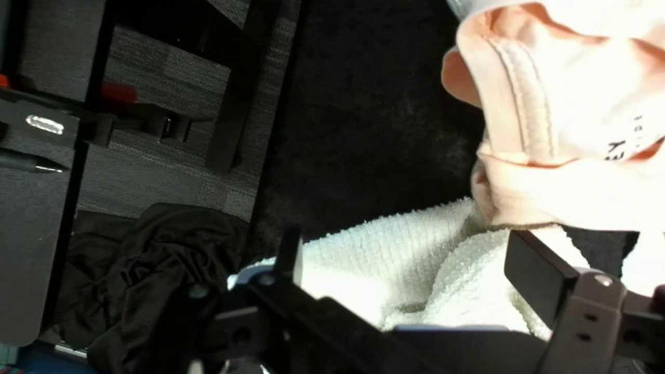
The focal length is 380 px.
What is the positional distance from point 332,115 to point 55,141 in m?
0.15

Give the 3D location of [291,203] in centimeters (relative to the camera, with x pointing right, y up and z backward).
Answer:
(-2.5, -0.8, -22.1)

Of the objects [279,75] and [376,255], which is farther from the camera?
[279,75]

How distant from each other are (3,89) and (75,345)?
124.0 centimetres

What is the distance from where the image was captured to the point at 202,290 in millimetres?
107

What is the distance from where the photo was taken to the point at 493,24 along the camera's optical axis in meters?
0.16

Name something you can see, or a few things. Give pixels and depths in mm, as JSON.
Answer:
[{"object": "white towel", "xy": [373, 254], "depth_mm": 214}, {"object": "bag", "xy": [572, 104], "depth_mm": 156}]

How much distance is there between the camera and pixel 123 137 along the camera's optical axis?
3.634ft

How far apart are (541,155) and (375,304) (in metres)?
0.12

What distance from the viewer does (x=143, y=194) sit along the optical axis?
114.4cm

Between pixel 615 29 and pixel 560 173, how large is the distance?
62 millimetres

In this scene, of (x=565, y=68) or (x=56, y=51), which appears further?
(x=56, y=51)

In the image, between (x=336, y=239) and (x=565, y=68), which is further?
(x=336, y=239)

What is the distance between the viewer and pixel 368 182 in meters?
0.22

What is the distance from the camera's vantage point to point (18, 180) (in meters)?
0.26

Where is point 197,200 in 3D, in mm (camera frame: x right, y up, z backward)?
(-414, -35, -1157)

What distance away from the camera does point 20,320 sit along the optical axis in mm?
282

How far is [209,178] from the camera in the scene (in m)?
1.14
